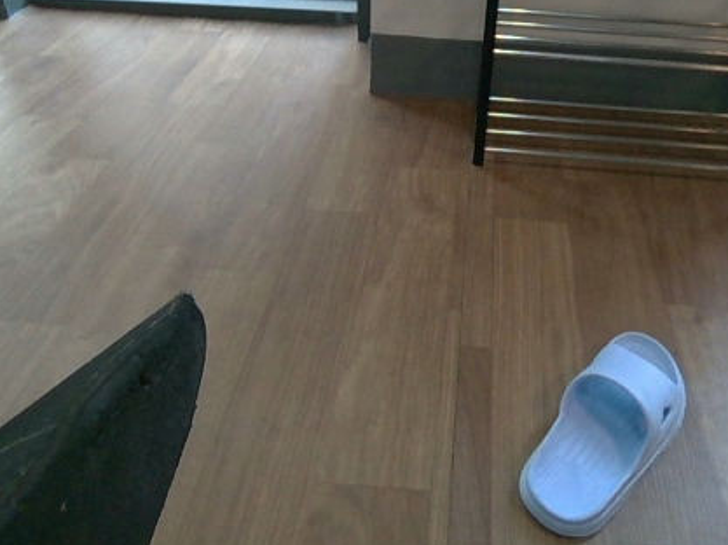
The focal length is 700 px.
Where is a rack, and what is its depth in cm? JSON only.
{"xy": [521, 128], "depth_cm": 119.8}
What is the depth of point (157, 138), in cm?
115.9
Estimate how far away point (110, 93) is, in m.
1.297
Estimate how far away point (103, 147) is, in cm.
113.0
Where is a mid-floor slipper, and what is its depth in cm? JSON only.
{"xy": [622, 407], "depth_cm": 65.1}
